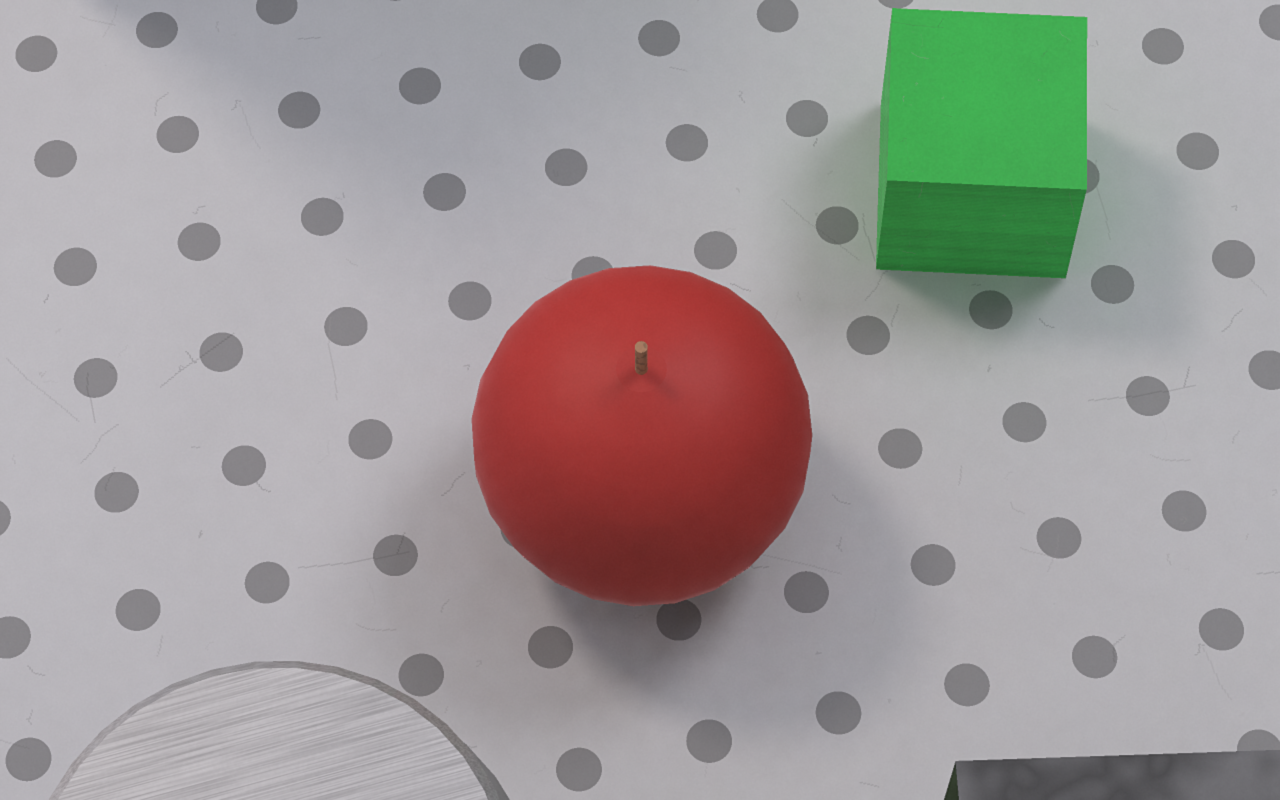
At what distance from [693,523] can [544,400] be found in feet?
0.12

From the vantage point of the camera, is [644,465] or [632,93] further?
[632,93]

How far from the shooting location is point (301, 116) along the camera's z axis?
811 mm

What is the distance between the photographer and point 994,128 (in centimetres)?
76.2

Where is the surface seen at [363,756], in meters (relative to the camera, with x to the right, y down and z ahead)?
(-0.046, 0.059, 0.603)

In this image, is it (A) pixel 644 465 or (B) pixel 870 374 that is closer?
(A) pixel 644 465

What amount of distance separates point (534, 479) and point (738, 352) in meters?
0.05

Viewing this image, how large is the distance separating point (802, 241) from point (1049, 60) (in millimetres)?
70

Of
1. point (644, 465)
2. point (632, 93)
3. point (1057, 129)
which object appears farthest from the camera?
point (632, 93)

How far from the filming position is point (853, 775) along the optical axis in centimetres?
74.6

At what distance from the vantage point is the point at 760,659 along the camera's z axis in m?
0.76

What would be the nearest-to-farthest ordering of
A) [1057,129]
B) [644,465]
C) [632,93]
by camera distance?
[644,465], [1057,129], [632,93]

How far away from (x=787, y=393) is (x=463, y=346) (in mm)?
92

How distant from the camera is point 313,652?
758 mm

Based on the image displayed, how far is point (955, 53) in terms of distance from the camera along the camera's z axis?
0.77 metres

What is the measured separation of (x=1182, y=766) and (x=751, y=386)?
26.5cm

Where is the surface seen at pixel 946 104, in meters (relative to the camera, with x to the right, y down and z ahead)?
(0.065, -0.062, 0.764)

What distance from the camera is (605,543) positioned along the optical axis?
0.72m

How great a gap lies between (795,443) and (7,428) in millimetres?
176

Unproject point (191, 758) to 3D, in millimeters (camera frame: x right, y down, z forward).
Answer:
(-75, 60, 603)

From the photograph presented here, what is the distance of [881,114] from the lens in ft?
2.64

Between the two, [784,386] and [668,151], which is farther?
[668,151]

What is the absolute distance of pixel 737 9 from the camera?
822mm
